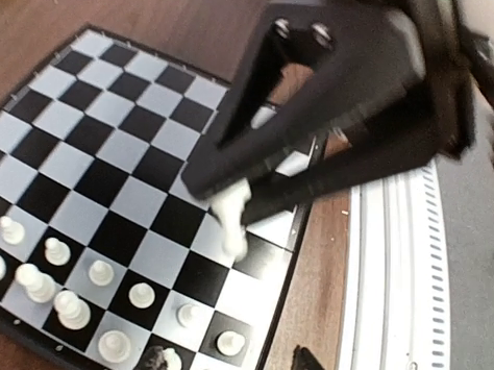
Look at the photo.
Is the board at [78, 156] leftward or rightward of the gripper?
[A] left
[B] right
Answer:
[A] left
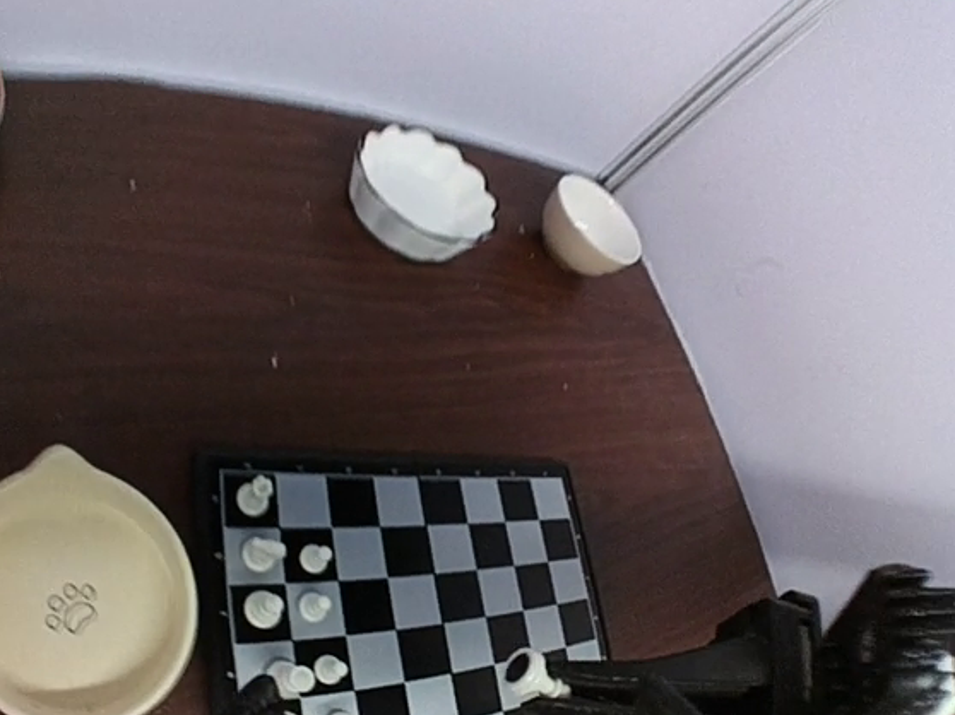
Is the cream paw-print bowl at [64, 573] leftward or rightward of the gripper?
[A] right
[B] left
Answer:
[B] left
